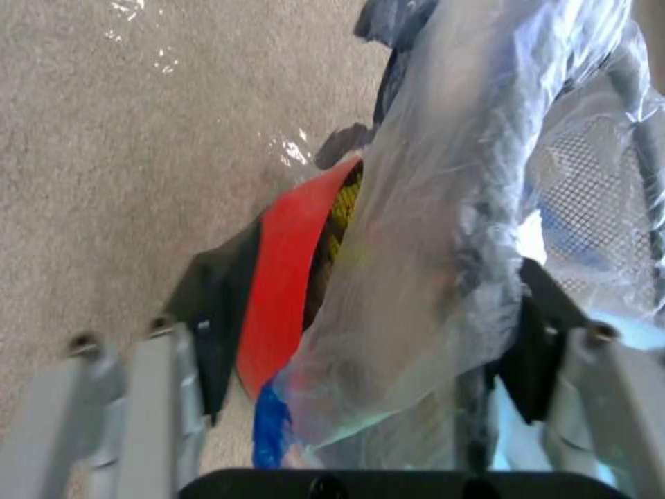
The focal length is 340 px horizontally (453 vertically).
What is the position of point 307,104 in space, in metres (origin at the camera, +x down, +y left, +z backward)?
(-0.113, 0.026, -0.356)

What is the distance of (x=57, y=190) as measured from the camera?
0.234m

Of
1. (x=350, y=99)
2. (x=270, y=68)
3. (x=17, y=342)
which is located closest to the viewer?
(x=17, y=342)

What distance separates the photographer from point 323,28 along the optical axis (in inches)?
14.45

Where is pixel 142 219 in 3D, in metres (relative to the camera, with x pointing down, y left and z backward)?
(-0.017, 0.151, -0.265)

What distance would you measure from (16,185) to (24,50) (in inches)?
2.68

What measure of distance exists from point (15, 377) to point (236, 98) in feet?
0.743

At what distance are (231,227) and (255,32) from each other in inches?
5.54

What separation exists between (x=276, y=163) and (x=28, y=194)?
18.8 centimetres

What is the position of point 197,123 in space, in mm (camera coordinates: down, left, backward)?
(-80, 117, -289)

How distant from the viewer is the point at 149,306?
0.270 meters

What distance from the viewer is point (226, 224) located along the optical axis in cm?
30.6

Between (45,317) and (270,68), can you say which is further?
(270,68)

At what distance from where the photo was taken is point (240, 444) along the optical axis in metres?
0.317

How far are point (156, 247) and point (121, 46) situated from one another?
4.64 inches

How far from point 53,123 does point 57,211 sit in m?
0.046

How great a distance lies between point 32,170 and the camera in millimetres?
227

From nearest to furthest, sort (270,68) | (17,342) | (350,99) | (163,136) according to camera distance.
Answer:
(17,342)
(163,136)
(270,68)
(350,99)

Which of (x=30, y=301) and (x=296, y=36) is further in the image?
(x=296, y=36)

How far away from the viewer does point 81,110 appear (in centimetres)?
24.2

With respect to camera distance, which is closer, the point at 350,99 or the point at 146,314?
the point at 146,314

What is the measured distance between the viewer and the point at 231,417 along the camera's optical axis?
1.029 ft

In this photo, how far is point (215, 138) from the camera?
29.8cm
